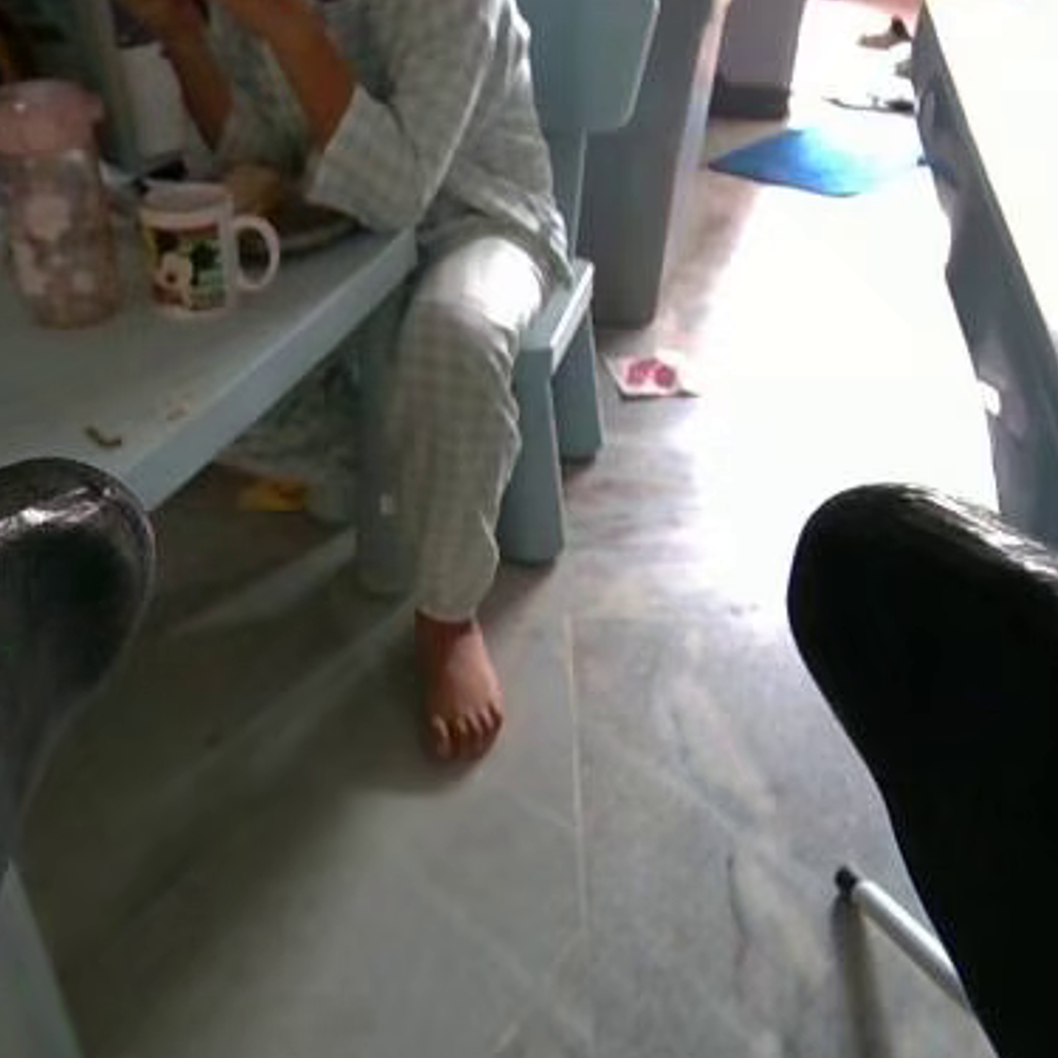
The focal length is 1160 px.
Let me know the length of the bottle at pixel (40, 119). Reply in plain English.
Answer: Looks like 19.4 centimetres.
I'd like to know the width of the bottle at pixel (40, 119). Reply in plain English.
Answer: Around 7.6 centimetres across.
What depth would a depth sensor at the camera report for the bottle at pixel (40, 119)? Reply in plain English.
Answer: 89.3 centimetres or so.
